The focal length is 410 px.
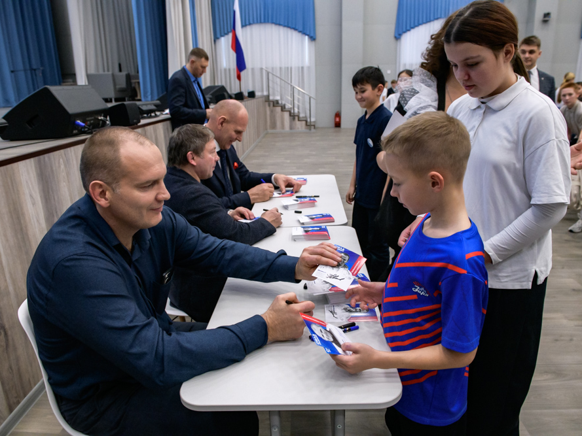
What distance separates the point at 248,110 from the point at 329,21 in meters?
5.12

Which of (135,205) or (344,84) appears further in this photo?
(344,84)

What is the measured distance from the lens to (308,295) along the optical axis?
135cm

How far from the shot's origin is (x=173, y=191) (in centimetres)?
188

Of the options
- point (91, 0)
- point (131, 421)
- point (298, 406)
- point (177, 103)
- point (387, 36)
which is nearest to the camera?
point (298, 406)

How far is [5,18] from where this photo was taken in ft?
22.3

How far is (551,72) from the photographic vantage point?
1131 cm

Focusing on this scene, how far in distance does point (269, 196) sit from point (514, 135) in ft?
5.14

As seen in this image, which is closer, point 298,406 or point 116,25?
point 298,406

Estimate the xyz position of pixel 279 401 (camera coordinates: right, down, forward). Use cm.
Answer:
(-2, 40, 90)

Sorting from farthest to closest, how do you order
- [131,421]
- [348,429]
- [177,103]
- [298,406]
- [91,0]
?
[91,0]
[177,103]
[348,429]
[131,421]
[298,406]

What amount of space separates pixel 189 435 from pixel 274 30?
11937 mm

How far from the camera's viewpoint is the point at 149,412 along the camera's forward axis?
109cm

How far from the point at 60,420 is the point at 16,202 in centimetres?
112

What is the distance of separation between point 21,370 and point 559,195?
2178 millimetres

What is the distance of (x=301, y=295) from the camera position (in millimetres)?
1354

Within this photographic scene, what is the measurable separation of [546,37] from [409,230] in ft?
39.5

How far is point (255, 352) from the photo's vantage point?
108cm

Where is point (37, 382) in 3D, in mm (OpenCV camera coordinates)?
(-1206, 782, 1947)

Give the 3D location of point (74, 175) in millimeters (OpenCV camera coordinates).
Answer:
(-1233, -243, 2337)

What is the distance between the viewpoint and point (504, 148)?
1.16 meters

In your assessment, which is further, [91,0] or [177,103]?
[91,0]

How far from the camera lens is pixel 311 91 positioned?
1215 cm
